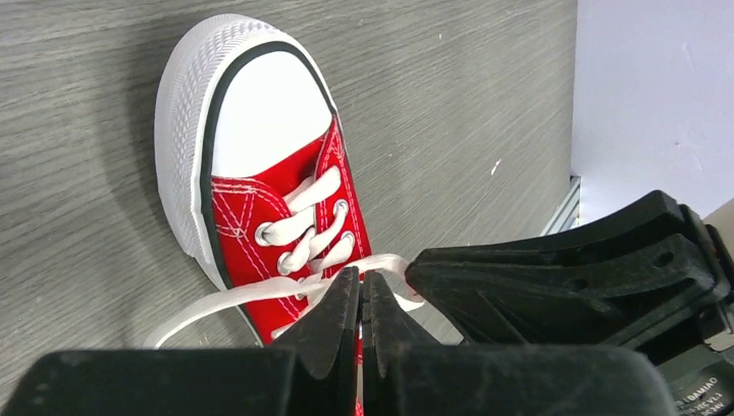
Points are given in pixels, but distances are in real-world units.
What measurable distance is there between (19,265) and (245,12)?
0.441 ft

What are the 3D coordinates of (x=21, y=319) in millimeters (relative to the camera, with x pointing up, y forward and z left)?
(-38, 147, 117)

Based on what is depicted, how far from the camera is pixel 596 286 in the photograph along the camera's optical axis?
0.564 feet

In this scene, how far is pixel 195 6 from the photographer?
0.591 feet

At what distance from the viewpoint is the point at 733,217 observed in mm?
185

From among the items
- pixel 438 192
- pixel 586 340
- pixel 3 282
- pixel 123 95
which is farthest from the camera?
pixel 438 192

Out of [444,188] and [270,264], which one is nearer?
[270,264]

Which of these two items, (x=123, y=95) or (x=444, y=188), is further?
(x=444, y=188)

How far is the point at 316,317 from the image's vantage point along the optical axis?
0.097 m

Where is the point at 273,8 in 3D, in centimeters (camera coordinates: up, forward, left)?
(9.4, 21.1, 4.4)

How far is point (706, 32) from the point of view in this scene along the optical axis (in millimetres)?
551

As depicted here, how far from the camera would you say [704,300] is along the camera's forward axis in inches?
6.11

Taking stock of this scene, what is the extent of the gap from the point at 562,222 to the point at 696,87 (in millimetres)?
248

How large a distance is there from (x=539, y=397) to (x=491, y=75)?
1.370 ft

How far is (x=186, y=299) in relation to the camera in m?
0.195

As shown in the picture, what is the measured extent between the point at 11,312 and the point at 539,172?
0.547m

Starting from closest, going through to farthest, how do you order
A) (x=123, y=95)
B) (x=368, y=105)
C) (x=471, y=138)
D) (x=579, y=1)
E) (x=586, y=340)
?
1. (x=123, y=95)
2. (x=586, y=340)
3. (x=368, y=105)
4. (x=471, y=138)
5. (x=579, y=1)

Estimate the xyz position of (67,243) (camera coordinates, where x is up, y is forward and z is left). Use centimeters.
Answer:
(-1.3, 15.5, 10.6)

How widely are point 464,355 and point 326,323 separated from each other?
64 millimetres

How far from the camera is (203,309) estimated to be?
0.567ft

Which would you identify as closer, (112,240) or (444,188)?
(112,240)

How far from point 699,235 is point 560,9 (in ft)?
1.473

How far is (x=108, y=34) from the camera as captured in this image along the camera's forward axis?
15.7 centimetres
